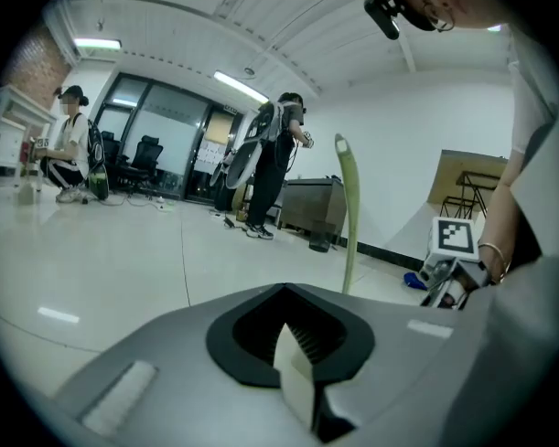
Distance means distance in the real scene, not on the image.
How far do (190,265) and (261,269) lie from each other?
304 millimetres

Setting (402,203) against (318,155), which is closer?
(402,203)

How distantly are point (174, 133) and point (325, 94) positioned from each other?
3390 mm

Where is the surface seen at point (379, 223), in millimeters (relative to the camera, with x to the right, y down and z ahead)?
(1147, 8, 1388)

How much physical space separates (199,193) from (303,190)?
269.8cm

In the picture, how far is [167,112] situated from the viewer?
2085mm

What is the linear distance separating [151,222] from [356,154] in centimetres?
236.5

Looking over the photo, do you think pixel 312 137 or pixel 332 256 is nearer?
pixel 332 256

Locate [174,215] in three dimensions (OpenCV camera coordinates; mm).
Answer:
(-1083, -77, 1219)

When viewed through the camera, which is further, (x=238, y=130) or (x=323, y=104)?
(x=238, y=130)

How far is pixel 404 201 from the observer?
1.180m

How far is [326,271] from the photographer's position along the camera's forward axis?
0.755 metres

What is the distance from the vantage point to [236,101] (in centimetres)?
263.1

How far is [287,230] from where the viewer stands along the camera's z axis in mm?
2126

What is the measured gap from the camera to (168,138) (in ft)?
7.557

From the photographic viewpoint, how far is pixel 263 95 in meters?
2.135

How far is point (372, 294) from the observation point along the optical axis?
0.540 m

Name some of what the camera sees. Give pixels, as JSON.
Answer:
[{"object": "brush handle", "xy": [349, 216]}, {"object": "person", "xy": [274, 164]}]
